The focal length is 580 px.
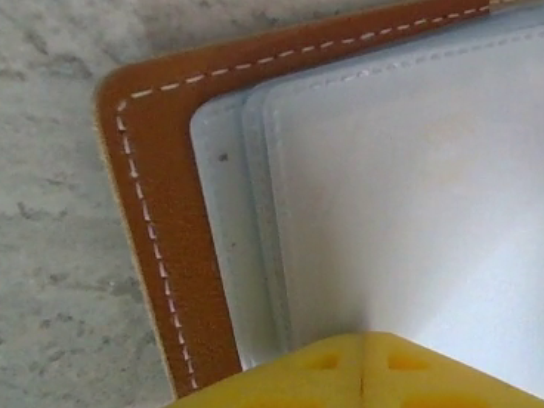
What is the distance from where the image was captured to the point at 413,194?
80 millimetres

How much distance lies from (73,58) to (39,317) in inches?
1.41

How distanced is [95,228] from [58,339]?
18 mm

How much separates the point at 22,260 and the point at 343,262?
4.2cm

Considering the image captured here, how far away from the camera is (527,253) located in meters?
0.092

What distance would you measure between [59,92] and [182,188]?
1.8cm

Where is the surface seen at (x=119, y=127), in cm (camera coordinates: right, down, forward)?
(-1.8, -0.9, 7.1)

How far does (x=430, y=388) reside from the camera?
7.3 cm

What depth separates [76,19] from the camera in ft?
0.221

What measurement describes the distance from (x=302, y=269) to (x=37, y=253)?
3.4 cm

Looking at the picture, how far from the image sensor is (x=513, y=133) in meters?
0.080

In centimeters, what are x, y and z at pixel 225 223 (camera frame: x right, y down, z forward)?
(-0.6, 0.3, 7.9)

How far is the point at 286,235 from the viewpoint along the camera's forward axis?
0.261 feet

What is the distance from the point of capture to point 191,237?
0.261 feet

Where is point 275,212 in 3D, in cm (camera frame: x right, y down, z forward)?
(0.1, 0.1, 7.8)

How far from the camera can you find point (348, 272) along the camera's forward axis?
0.275ft

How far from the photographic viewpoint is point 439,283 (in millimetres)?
89
